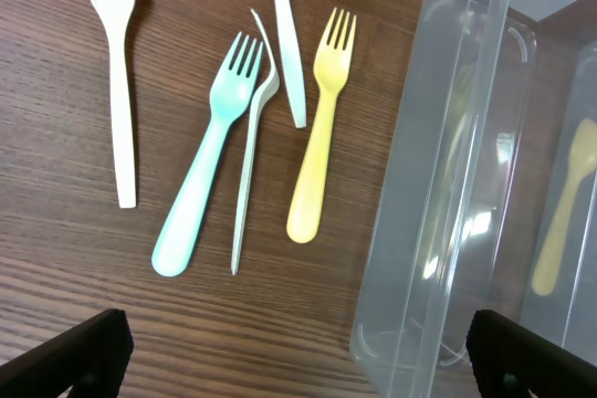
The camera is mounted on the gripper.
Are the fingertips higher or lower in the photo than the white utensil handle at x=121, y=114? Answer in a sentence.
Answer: In the photo, the fingertips appear lower than the white utensil handle at x=121, y=114.
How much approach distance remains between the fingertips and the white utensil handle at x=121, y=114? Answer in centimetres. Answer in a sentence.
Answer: The along-axis distance from the fingertips to the white utensil handle at x=121, y=114 works out to 14.5cm.
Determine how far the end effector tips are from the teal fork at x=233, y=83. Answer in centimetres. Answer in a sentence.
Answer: The teal fork at x=233, y=83 sits 18.0cm from the gripper's fingertips.
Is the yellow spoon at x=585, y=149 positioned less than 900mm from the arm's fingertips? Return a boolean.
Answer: True
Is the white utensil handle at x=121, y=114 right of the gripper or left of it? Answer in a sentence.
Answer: For alignment with the white utensil handle at x=121, y=114, the direction of travel is left.
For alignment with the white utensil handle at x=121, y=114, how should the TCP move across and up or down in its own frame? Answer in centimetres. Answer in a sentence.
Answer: To center the white utensil handle at x=121, y=114 on the tool axis, the gripper moves 10.9cm left and 2.4cm up.
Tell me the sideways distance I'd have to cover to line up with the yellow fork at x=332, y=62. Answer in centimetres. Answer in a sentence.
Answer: The left/right gap between the gripper fingers and the yellow fork at x=332, y=62 measures 2.1cm right.
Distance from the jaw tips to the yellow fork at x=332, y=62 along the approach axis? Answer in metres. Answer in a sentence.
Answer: Looking down the gripper's axis, the fingertips are behind the yellow fork at x=332, y=62 by 0.196m.
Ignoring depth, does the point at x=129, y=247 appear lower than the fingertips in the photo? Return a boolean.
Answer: False.
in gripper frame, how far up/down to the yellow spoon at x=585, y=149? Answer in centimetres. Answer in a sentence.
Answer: In the gripper's own frame, the vertical correction needed to align with the yellow spoon at x=585, y=149 is 2.7cm down.
